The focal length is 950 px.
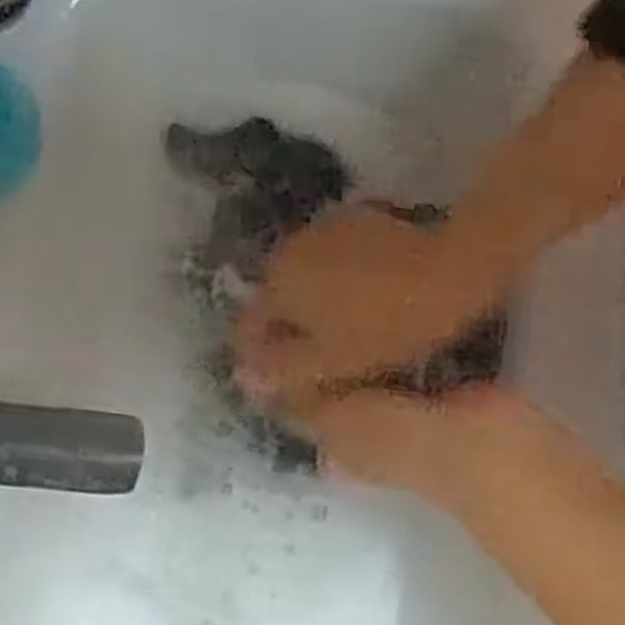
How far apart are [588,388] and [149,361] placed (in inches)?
12.98

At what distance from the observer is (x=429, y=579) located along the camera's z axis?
65.3 cm

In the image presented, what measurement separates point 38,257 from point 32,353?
6.5cm

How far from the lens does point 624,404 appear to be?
1.346 ft

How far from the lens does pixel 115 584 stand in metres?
0.634

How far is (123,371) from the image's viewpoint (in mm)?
648

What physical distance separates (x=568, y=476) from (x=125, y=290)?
0.353 metres

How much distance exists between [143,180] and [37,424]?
0.261 meters

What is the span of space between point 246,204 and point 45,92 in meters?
0.156

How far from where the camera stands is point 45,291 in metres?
0.634

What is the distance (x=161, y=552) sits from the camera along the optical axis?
64.2 centimetres

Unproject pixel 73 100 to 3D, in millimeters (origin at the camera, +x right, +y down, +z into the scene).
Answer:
(-159, -141, 613)

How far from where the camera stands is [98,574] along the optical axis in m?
0.633

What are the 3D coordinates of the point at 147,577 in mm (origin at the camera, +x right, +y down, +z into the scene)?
(-109, 172, 638)

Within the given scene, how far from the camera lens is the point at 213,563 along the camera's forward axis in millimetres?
647

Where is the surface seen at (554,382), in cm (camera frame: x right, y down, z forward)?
(10.5, 2.9, 42.2)

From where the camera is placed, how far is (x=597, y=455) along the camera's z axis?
403 millimetres

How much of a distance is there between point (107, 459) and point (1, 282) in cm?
23.3
